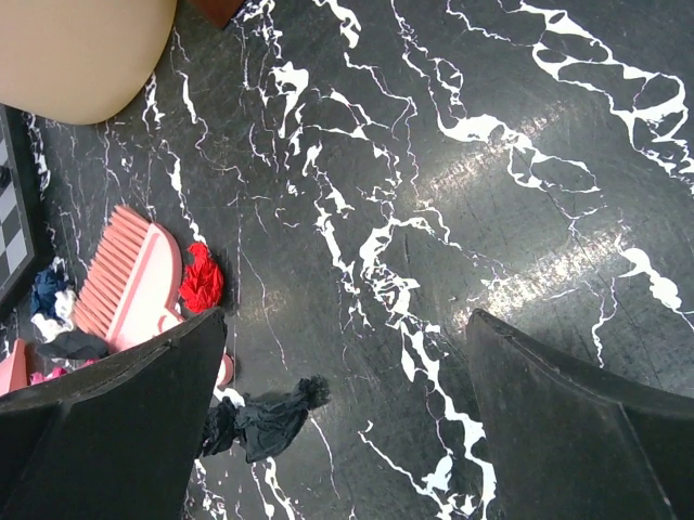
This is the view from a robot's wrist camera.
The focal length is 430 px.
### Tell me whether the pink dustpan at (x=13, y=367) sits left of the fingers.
yes

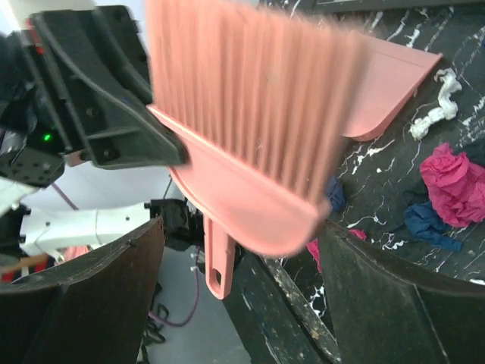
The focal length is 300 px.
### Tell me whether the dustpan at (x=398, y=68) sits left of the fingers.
no

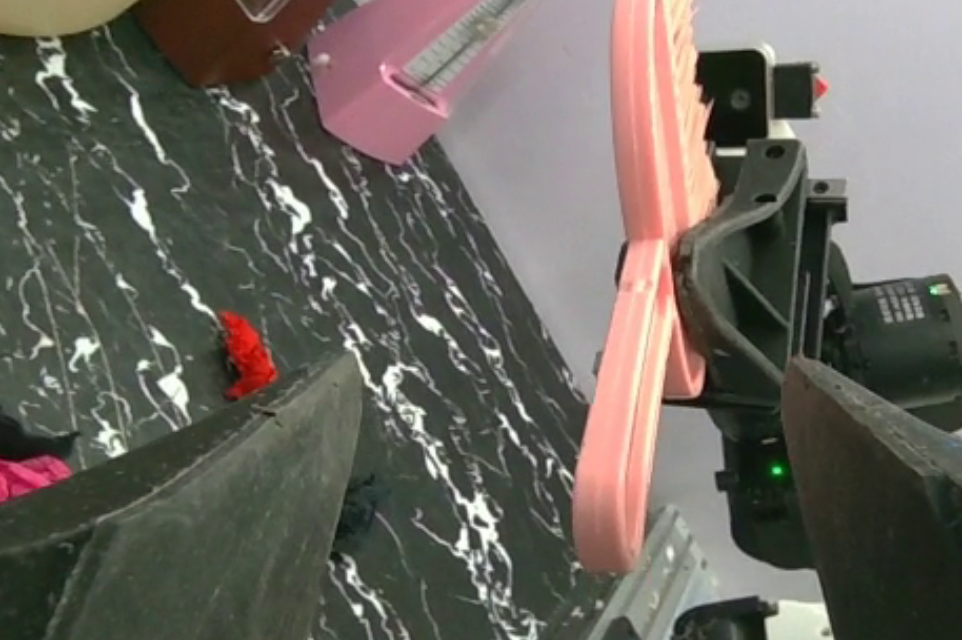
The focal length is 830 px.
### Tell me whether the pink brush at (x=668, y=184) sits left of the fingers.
no

